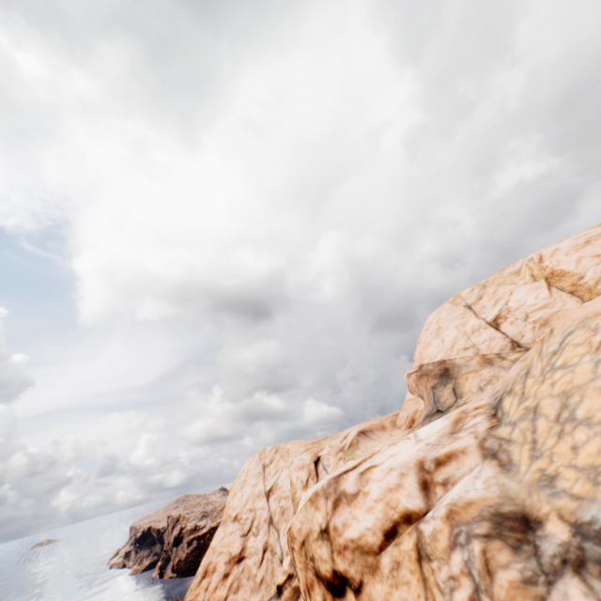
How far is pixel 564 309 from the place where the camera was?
2559cm

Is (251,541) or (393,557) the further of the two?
(251,541)

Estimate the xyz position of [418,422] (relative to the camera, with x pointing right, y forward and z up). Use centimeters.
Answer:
(1232, 3141, -1271)

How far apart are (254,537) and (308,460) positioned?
15.2 meters

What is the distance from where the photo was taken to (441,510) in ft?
33.3

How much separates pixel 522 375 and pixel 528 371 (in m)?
0.32

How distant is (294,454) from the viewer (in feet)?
134

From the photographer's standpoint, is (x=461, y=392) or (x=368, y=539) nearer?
(x=368, y=539)

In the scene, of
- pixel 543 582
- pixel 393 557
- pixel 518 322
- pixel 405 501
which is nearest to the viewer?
pixel 543 582

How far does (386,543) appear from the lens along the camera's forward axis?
1210 cm

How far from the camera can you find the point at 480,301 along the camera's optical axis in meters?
35.2

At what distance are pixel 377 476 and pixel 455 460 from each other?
349 cm

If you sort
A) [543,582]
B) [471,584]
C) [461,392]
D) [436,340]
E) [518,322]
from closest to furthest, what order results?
[543,582], [471,584], [461,392], [518,322], [436,340]

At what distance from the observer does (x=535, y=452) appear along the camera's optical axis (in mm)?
9797

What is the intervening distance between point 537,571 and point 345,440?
28496 millimetres

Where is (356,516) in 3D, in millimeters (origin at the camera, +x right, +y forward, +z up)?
(2471, 13289, -9572)

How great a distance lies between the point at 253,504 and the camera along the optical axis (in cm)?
4506

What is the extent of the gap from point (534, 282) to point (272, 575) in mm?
44943

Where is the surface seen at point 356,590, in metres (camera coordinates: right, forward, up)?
(2.29, 12.32, -11.88)

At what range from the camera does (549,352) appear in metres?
11.8

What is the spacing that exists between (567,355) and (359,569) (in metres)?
11.6

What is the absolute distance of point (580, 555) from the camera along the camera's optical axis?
711cm
